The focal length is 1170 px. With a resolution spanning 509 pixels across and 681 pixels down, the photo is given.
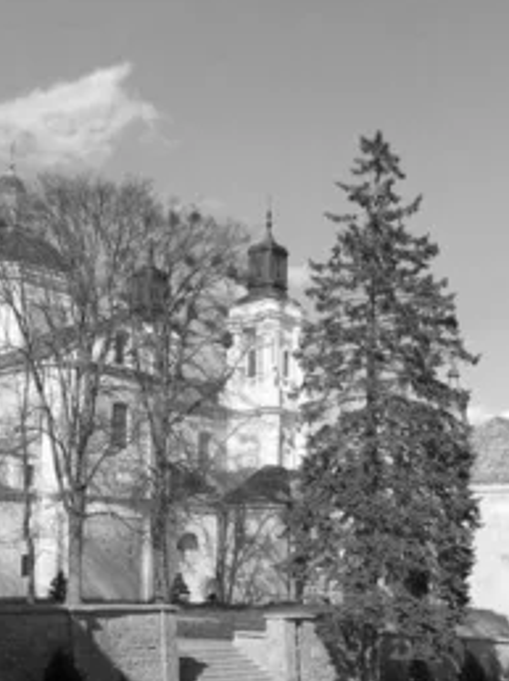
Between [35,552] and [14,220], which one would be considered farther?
[35,552]

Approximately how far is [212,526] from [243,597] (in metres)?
3.69

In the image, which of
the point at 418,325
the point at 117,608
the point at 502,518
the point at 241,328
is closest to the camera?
the point at 117,608

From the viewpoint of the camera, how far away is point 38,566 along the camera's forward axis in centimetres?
4098

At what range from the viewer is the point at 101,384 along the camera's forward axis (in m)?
30.1

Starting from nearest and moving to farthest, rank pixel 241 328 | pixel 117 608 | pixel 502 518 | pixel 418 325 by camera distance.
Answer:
pixel 117 608 < pixel 418 325 < pixel 241 328 < pixel 502 518

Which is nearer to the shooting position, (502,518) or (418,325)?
(418,325)

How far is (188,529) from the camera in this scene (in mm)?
41841

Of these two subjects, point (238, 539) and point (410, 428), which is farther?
point (238, 539)

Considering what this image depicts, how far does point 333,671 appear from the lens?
26.3 metres

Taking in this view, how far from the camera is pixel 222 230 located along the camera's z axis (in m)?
29.8

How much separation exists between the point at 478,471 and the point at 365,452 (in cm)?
2161

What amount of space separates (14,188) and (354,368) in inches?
375

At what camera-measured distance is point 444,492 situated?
2604cm

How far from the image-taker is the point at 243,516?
130 feet

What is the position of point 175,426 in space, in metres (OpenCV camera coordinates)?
(-2.08, 2.25, 30.61)

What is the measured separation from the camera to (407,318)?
26.6m

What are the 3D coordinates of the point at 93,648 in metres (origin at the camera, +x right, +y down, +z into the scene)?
(-3.12, 5.93, 22.00)

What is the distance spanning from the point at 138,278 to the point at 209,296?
2.13 m

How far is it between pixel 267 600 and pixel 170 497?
1191 cm

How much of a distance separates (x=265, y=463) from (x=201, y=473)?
1509cm

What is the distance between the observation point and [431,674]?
27.5m

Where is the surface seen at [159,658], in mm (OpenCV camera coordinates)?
(-1900, 6327, 22690)
